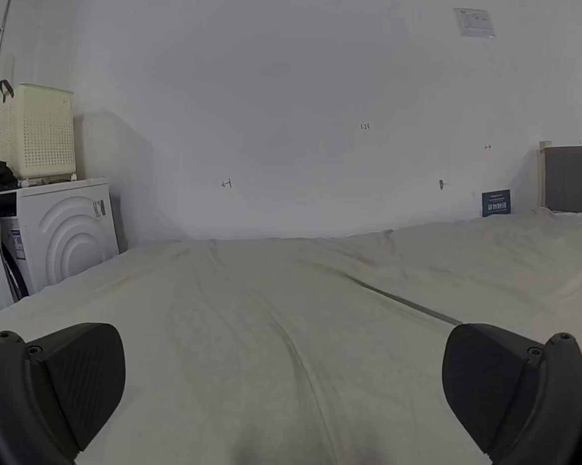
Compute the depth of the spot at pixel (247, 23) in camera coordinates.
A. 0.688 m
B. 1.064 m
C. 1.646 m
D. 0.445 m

B.

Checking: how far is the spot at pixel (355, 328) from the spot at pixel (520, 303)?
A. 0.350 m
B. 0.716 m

A.

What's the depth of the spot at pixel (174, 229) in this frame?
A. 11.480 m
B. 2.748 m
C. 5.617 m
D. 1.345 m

D.

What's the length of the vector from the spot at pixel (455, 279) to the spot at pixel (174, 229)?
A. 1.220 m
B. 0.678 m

A.

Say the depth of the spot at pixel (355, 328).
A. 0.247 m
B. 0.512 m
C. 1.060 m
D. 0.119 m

B.

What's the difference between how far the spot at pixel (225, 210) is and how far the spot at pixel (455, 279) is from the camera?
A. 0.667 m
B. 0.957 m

A.

